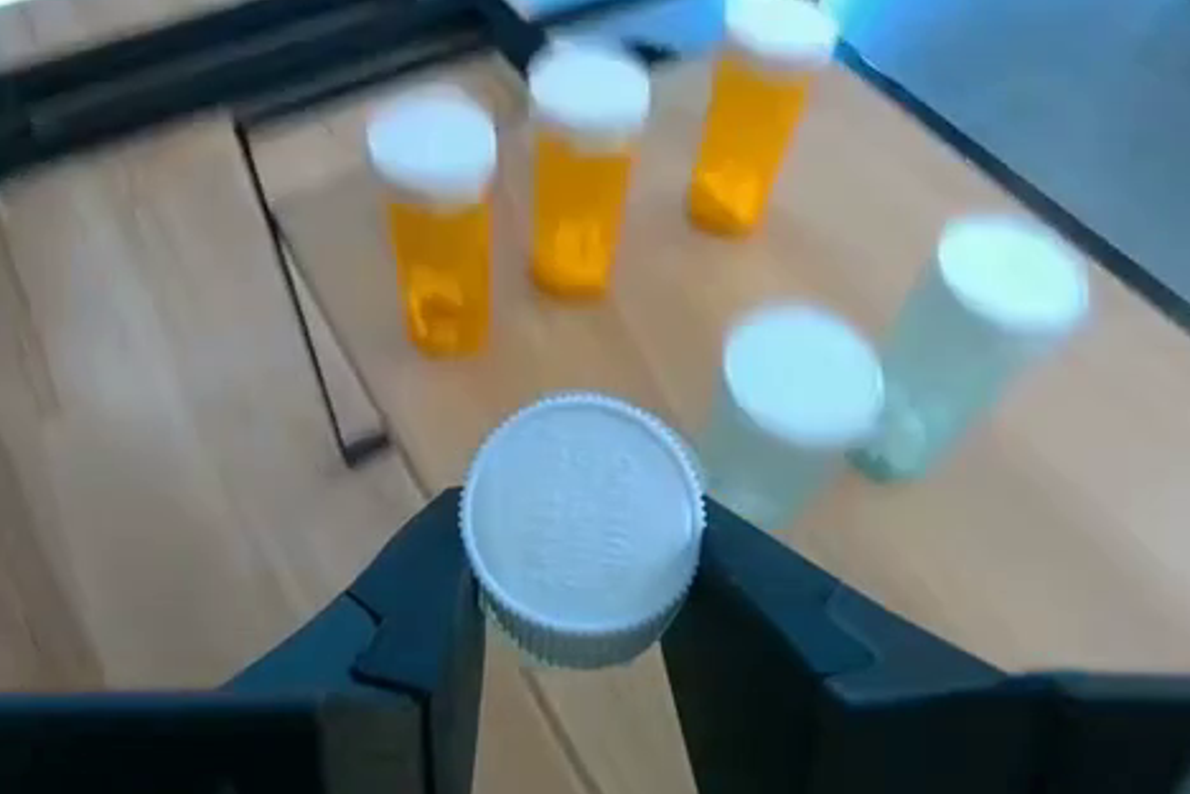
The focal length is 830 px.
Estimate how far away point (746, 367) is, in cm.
13.5
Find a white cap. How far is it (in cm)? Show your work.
Location: (583, 494)
Edge pixels: (582, 395), (582, 668)
Size in pixels = 668 - 395 = 273 px
Actual size ~ 2.9 cm
Depth = focal length * actual size / size in pixels = 830 * 2.9 / 273 = 8.8 cm
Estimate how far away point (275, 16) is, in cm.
52.8
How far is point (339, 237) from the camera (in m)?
0.235
